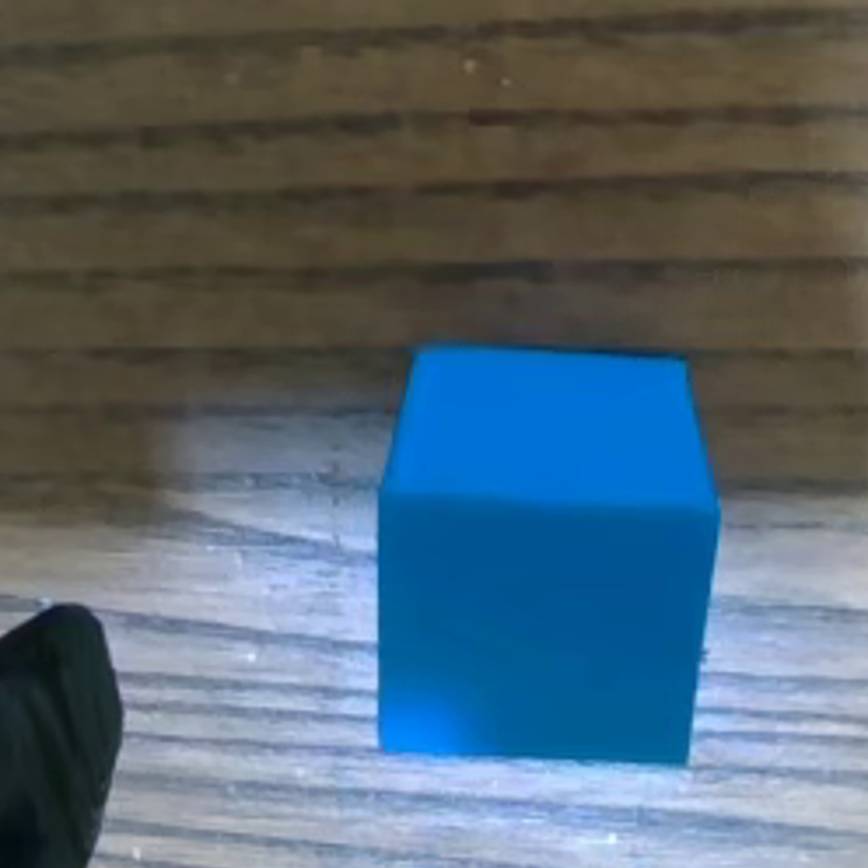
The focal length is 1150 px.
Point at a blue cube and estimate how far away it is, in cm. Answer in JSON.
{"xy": [547, 561], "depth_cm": 8.8}
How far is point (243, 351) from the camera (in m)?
0.111
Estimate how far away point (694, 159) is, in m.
0.105
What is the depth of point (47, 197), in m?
0.106
